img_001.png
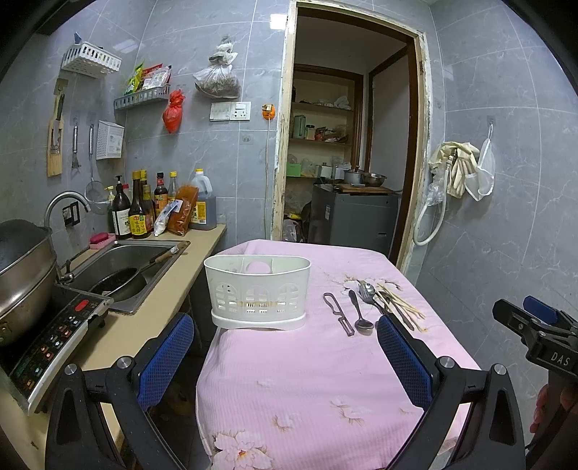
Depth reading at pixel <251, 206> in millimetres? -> 961 mm
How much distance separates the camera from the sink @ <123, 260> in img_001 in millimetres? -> 685 mm
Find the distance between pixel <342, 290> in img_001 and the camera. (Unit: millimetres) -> 555 mm
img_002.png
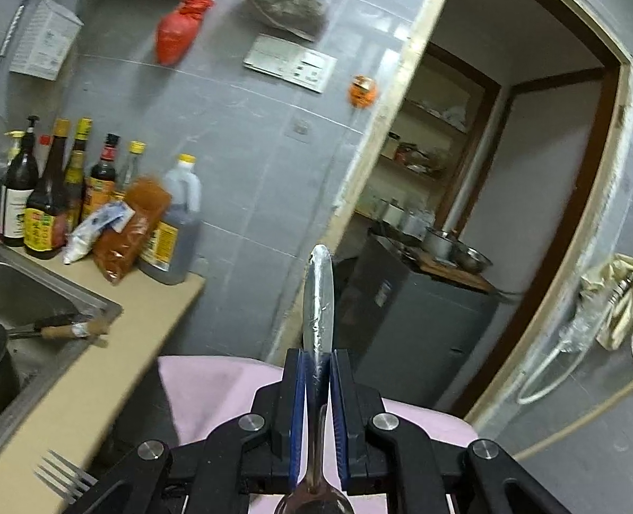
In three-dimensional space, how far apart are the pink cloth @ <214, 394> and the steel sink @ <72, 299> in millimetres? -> 295 mm
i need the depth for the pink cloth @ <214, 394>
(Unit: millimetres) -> 400 mm
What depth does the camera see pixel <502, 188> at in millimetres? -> 1518 mm
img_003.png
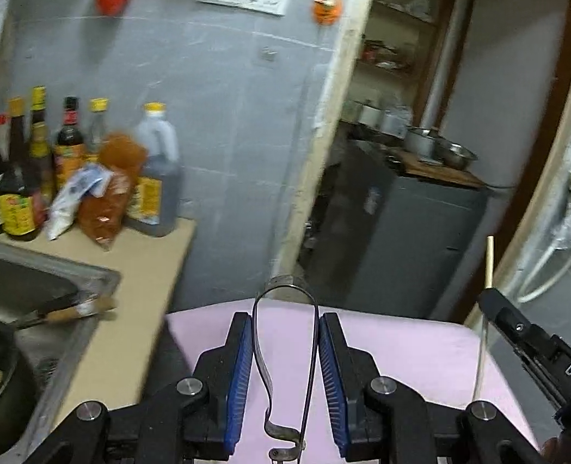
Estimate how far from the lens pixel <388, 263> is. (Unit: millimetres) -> 1283 mm
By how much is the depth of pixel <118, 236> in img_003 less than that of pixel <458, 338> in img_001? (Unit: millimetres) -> 134 mm
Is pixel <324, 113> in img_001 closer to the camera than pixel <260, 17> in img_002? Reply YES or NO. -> NO
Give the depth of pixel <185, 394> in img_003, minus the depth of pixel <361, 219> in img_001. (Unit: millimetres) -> -1328 mm
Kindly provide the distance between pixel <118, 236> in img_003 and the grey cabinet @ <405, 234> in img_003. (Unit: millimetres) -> 997 mm
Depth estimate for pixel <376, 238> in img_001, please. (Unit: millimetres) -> 1476 mm
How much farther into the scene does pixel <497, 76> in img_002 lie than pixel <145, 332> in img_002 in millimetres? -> 1213 mm
